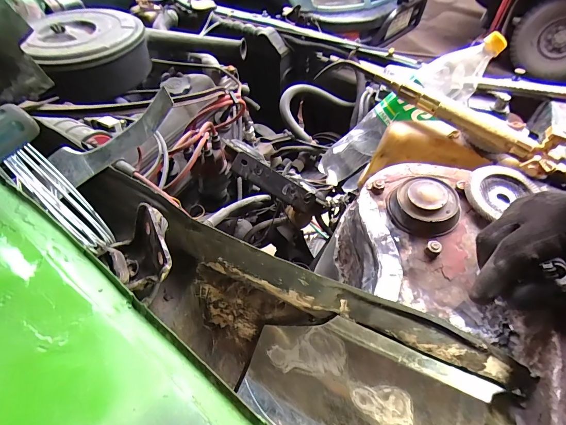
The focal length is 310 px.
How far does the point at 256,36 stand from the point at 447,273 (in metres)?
0.690

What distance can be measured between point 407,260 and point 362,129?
0.342m

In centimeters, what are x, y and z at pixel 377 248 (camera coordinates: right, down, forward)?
(10.3, 3.9, 33.6)

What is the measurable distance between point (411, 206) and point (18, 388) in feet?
1.120

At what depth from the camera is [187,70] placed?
2.328 feet

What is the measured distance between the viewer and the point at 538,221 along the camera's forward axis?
24.3 cm

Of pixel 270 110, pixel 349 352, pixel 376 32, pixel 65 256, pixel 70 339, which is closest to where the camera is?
pixel 70 339

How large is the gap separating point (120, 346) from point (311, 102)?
3.155 ft

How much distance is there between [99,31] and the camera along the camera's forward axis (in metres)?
0.594

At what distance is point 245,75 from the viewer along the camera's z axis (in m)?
0.732

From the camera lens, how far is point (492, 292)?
250 mm

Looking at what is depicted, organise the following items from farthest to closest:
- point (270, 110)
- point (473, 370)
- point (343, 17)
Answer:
point (343, 17), point (270, 110), point (473, 370)

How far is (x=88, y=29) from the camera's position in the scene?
0.608m

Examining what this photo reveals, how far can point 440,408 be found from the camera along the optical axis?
259mm

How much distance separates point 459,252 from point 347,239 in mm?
123

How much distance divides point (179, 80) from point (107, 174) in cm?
41.4

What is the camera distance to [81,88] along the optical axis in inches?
21.83

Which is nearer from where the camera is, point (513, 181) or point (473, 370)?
point (473, 370)

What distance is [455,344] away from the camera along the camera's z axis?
0.803ft

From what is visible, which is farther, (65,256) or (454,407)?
(454,407)

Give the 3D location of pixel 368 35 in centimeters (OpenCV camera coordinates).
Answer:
(66.7, -137.7, 240.9)

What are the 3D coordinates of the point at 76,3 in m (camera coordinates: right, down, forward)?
(-0.490, -0.496, 0.735)

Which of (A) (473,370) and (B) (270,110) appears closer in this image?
(A) (473,370)
